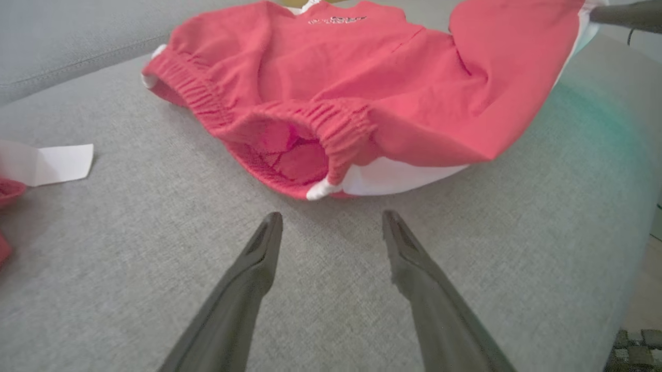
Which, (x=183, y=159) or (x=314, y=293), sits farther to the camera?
(x=183, y=159)

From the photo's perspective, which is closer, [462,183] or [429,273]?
[429,273]

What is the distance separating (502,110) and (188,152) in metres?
0.195

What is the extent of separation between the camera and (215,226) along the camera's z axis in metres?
0.130

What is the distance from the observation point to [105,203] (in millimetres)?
135

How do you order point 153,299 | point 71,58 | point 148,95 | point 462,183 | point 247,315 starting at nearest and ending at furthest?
point 247,315 → point 153,299 → point 462,183 → point 148,95 → point 71,58

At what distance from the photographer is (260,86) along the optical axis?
0.162 metres

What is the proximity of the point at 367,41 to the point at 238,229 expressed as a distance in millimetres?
186

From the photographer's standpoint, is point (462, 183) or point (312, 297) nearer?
point (312, 297)

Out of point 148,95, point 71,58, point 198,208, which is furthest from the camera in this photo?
point 71,58

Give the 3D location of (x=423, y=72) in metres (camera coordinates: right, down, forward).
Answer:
(0.072, -0.098, 0.195)

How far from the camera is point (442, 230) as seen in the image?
5.50 inches

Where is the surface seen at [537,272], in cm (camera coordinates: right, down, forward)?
(11.3, 4.1, 13.5)

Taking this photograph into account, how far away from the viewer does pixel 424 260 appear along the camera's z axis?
0.260 feet

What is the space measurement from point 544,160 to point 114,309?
26.9cm

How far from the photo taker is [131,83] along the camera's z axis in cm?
21.5

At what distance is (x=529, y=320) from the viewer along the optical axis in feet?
0.402

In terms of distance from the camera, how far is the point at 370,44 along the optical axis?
207 millimetres

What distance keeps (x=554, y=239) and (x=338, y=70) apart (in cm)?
18.1

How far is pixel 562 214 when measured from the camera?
0.157 meters

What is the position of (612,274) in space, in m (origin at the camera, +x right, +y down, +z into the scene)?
(0.173, 0.047, 0.146)

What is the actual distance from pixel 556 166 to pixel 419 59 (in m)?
0.129

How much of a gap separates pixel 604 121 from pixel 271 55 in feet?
0.981
